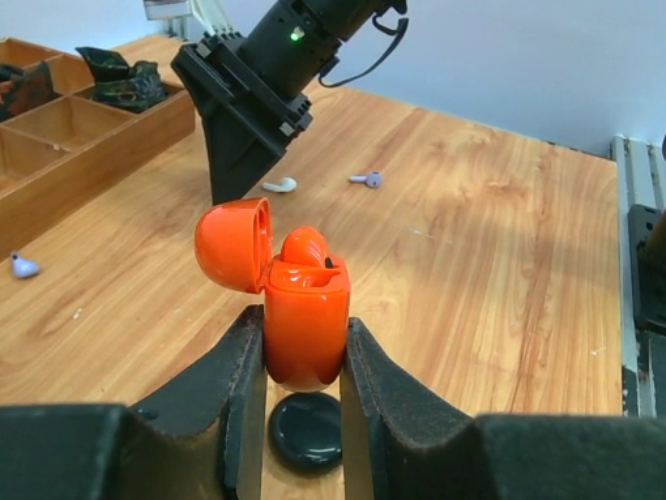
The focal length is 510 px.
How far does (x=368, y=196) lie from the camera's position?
50.7 cm

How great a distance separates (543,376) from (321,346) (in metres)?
0.29

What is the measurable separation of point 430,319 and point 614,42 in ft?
1.68

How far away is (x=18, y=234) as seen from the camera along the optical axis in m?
0.37

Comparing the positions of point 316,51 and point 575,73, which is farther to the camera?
point 575,73

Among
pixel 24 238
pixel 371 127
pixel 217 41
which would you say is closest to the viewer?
pixel 217 41

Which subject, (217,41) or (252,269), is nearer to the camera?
(252,269)

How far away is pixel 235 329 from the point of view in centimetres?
12.5

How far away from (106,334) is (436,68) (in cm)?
62.4

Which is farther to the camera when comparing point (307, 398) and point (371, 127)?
point (371, 127)

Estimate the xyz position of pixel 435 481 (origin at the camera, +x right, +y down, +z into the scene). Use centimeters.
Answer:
(0.9, 2.1, 4.6)

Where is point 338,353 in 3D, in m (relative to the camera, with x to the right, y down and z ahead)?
(0.001, 0.024, 0.119)

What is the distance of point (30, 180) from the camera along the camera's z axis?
1.206 feet

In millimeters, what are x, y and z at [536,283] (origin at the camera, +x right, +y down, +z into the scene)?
(169, 29, 433)

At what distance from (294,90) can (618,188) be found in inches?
16.42

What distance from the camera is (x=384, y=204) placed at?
500 millimetres

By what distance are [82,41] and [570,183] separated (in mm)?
686

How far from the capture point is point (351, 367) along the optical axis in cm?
10.1

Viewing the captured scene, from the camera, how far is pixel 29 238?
38.3 cm

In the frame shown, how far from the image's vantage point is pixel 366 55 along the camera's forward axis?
79.6 centimetres

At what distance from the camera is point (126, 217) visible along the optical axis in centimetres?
42.8

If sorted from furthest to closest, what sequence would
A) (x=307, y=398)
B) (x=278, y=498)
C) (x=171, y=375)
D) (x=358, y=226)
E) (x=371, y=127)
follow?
(x=371, y=127), (x=358, y=226), (x=171, y=375), (x=307, y=398), (x=278, y=498)

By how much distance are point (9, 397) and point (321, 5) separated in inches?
12.37
